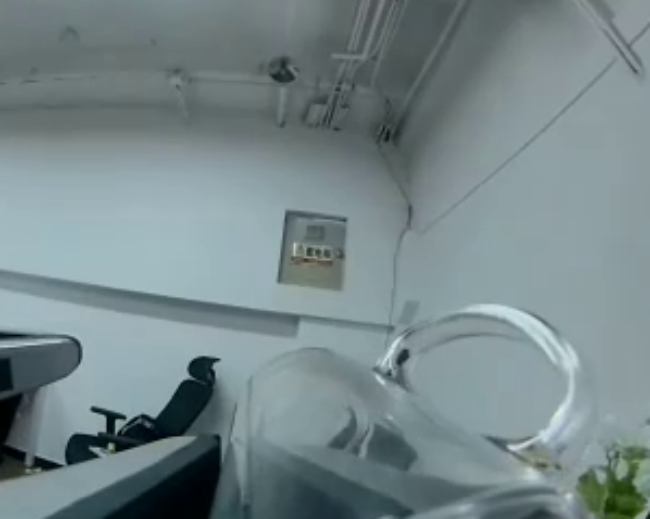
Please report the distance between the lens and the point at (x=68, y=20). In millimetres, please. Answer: Roughly 1595 millimetres.
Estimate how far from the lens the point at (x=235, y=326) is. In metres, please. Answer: The camera is 2.156 metres from the point at (x=235, y=326).
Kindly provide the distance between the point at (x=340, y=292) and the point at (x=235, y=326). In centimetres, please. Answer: It comes to 76.0 centimetres.
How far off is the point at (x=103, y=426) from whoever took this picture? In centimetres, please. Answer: Maybe 175.1 centimetres.
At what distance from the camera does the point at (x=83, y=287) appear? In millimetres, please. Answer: The point at (x=83, y=287) sits about 1954 millimetres away.
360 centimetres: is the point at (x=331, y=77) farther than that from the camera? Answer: No.
